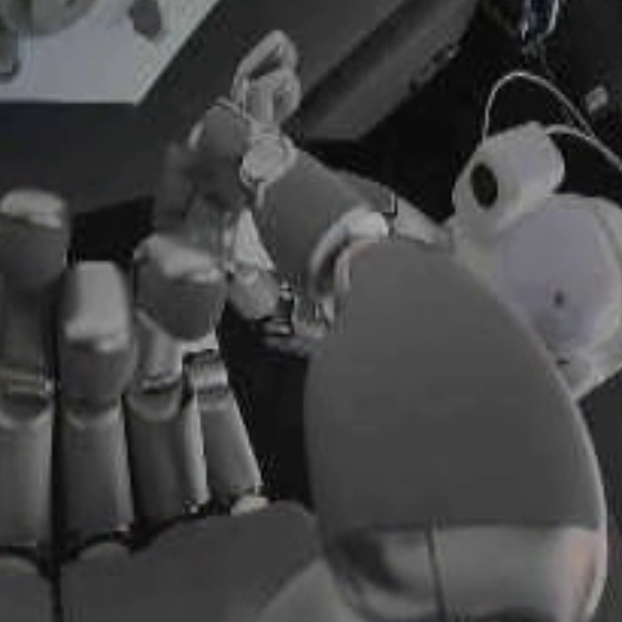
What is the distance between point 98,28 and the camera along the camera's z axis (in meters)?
0.20

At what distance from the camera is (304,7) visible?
0.39 m

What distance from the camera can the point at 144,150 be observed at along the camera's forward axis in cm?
41.4

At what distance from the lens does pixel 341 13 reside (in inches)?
18.90

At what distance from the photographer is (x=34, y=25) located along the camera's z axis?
0.13m

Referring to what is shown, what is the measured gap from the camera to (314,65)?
59.1cm

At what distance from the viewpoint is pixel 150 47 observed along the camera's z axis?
0.25m

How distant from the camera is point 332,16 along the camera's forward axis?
1.534ft

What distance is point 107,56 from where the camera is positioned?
0.736 ft
